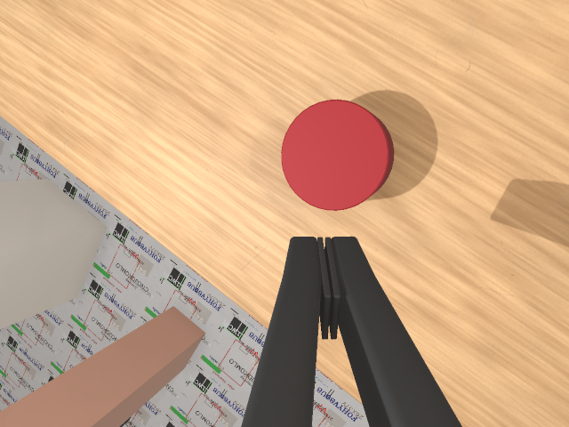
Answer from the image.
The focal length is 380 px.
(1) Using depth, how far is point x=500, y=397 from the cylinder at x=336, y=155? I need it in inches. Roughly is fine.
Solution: 5 inches
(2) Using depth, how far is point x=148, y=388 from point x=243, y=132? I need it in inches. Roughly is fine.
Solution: 43 inches
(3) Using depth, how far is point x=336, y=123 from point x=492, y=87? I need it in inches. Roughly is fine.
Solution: 3 inches
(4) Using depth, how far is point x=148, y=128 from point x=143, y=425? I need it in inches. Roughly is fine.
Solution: 62 inches
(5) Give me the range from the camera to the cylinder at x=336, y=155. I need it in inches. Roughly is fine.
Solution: 6 inches
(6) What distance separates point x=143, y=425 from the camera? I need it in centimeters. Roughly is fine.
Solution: 146 centimeters
